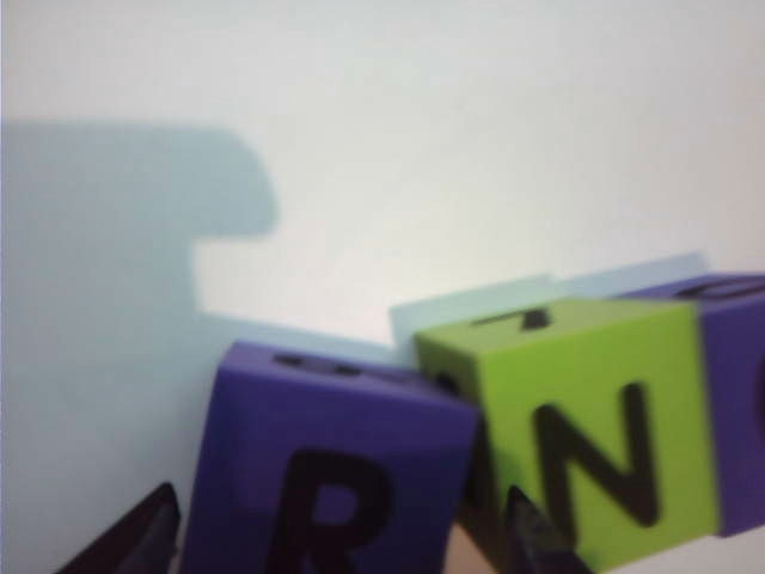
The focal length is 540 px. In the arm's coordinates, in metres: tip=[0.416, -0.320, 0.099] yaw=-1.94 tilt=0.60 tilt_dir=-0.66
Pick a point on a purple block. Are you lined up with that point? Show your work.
Purple block: at (332, 466)
Where the gripper would land if it went straight down: (337, 499)
Gap right in the image: about -0.001 m
Gap up in the image: about 0.006 m
Image right, in the arm's axes = (cos(yaw), sin(yaw)) = (cos(-1.94), sin(-1.94)) = (-0.361, -0.933)
Image up, in the arm's axes = (-sin(yaw), cos(yaw)) = (0.933, -0.361)
Move = gap right * image right + gap up * image up = -0.001 * (-0.361, -0.933) + 0.006 * (0.933, -0.361) = (0.006, -0.001) m
Target = tip + move = (0.416, -0.320) + (0.006, -0.001) = (0.422, -0.321) m
Distance to move = sqrt(0.006^2 + (-0.001)^2) = 0.006 m
Lined up (within 0.02 m)? 0.006 < 0.02, so yes
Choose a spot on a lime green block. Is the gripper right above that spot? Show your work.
Lime green block: at (586, 364)
Where the gripper would land if it went straight down: (337, 499)
Gap right in the image: about 0.049 m
Gap up in the image: about 0.024 m
Image right, in the arm's axes = (cos(yaw), sin(yaw)) = (cos(-1.94), sin(-1.94)) = (-0.361, -0.933)
Image up, in the arm's axes = (-sin(yaw), cos(yaw)) = (0.933, -0.361)
Move = gap right * image right + gap up * image up = 0.049 * (-0.361, -0.933) + 0.024 * (0.933, -0.361) = (0.005, -0.054) m
Target = tip + move = (0.416, -0.320) + (0.005, -0.054) = (0.421, -0.374) m
Distance to move = sqrt(0.005^2 + (-0.054)^2) = 0.054 m
Lined up (within 0.02 m)? 0.054 >= 0.02, so no
